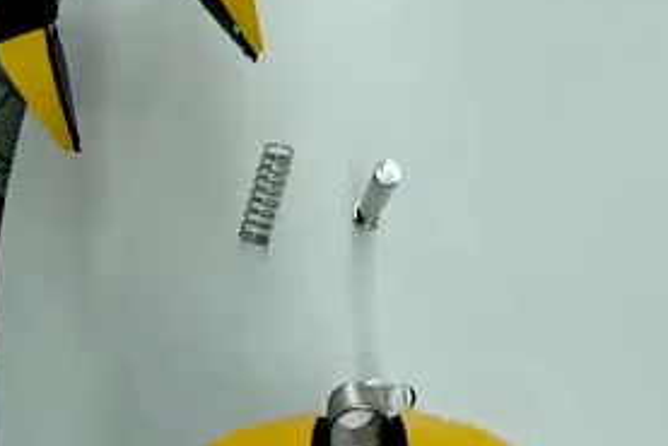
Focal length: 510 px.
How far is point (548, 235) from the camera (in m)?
0.275
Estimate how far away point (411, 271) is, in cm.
25.7
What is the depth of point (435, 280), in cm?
25.7
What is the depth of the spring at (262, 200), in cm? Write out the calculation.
Actual size ≈ 5.5 cm
Edges: (251, 241), (279, 144)
Size in pixels = sqrt((279 - 251)^2 + (241 - 144)^2) = 101 px
Distance from the camera = focal length * actual size / size in pixels = 510 * 5.5 / 101 = 27.8 cm
